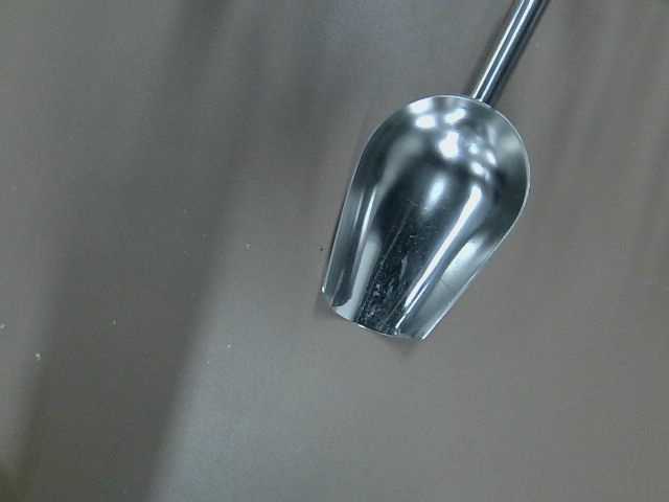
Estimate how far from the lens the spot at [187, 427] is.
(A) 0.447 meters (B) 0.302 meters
B

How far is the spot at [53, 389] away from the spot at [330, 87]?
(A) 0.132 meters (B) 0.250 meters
B

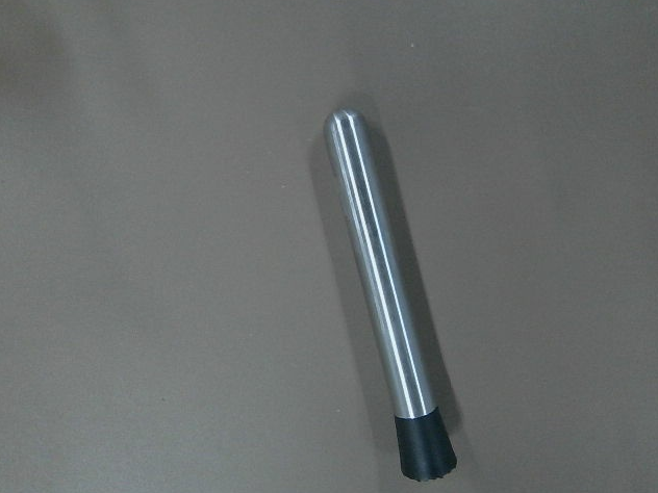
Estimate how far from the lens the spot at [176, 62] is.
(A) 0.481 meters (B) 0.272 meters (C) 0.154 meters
B

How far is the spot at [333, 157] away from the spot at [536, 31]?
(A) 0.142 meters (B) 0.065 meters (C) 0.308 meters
A

